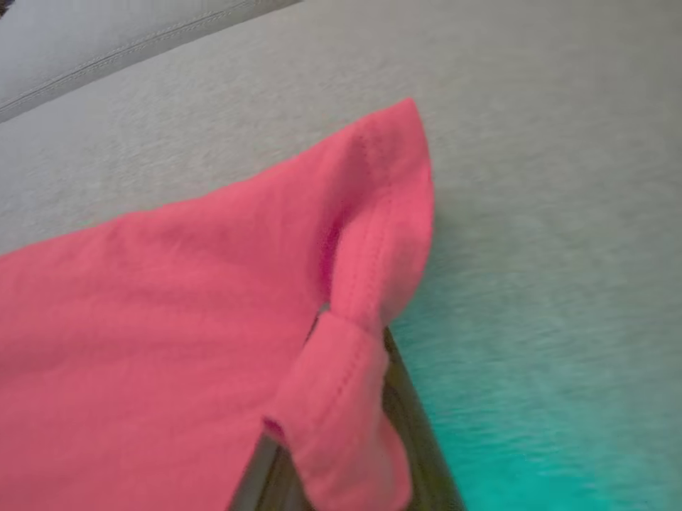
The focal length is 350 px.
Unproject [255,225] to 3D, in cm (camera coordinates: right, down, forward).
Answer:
(-2.7, -0.9, 11.1)

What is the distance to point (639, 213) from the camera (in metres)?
0.111

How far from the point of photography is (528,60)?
0.163 metres

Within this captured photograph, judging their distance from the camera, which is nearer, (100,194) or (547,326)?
(547,326)

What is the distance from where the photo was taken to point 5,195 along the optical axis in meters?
0.195

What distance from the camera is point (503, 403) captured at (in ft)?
0.297

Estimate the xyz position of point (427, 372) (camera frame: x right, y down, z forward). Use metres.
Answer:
(0.025, 0.034, 0.098)

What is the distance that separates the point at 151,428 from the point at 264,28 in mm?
258

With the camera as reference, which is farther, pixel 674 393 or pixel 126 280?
pixel 126 280

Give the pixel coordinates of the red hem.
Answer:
(344, 397)

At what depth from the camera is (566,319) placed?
0.098 metres

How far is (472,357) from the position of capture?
98mm

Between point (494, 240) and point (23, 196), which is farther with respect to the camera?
point (23, 196)

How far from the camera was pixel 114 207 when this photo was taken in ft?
0.533

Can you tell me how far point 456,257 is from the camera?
4.54 inches

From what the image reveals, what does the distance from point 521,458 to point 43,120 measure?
1.111 feet

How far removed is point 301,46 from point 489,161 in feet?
0.473
